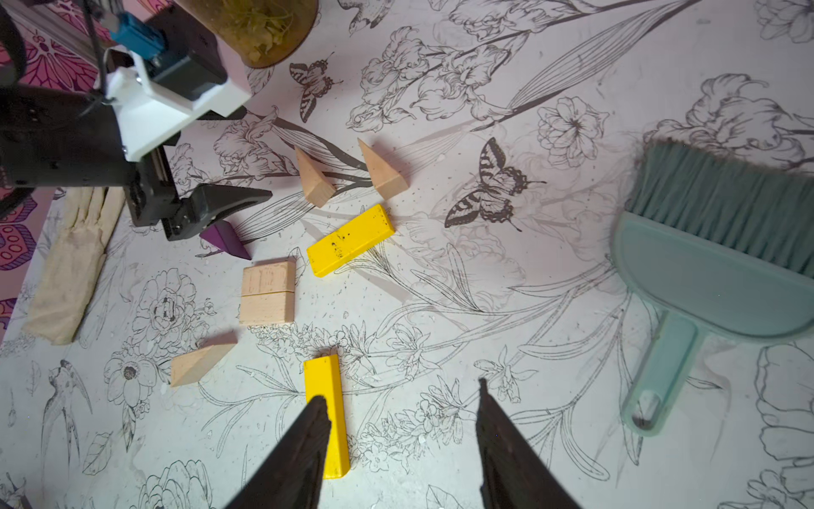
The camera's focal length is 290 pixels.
What three-part shift, in the hand's frame, reaches the teal hand brush, in millimeters? 214 mm right / 1 mm up / 116 mm forward.
Could you estimate how far the yellow bar at 369,228 is from the camera, in millimeters? 280 mm.
To grab the yellow bar at 369,228, do I steer left or right? Left.
